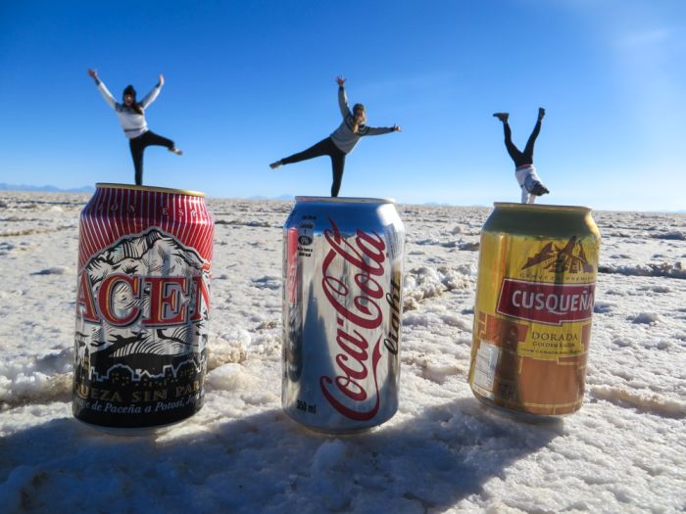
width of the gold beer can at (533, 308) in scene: 0.06 meters
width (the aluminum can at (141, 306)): 0.07 meters
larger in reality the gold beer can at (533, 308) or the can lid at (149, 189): The gold beer can
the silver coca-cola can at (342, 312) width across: 0.06 meters
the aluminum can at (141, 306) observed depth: 0.31 meters
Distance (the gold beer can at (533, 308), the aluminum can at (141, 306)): 0.20 meters
